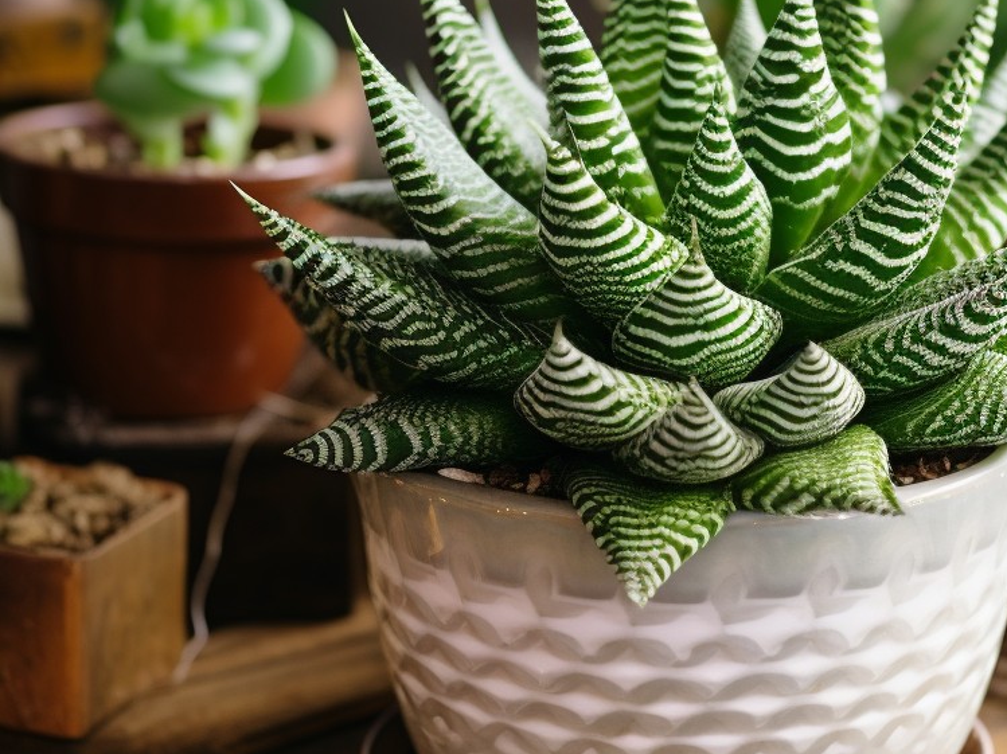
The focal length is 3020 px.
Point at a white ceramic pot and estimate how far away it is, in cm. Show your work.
Pixel: (691, 669)
Endpoints: (394, 669), (994, 653)
Apparent size = √((994 − 394)² + (669 − 653)²) = 600 px
Real size ≈ 10.7 cm
Distance = focal length × real size / apparent size = 3020 × 10.7 / 600 = 53.9 cm
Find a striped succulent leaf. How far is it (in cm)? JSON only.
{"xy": [850, 27], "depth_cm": 55.9}
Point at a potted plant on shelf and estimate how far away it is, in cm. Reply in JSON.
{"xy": [697, 405], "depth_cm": 50.6}
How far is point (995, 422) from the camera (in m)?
0.539
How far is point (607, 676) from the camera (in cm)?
53.0
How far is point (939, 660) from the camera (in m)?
0.547
